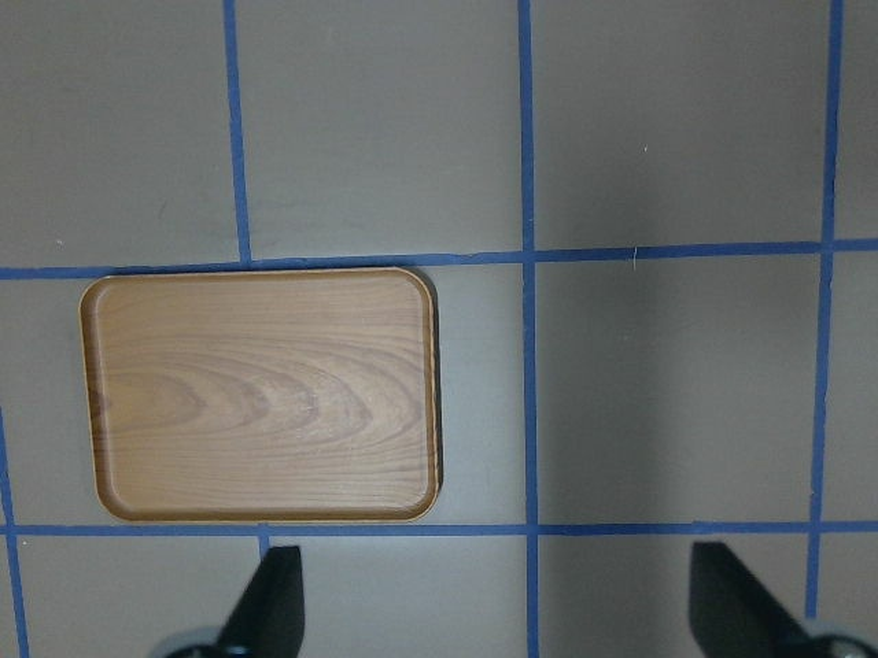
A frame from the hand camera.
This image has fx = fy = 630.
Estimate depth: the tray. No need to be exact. 56 cm.
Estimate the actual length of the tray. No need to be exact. 31 cm.
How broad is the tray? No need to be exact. 22 cm.
